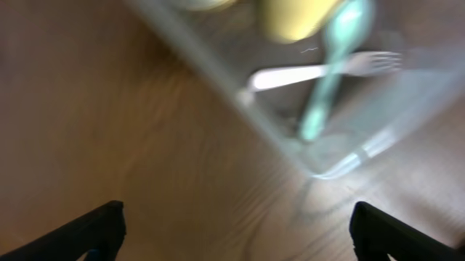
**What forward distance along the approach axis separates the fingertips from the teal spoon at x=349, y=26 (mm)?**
~214 millimetres

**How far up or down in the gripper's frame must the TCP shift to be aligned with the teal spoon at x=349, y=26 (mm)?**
62 millimetres up

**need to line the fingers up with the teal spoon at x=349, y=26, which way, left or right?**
right

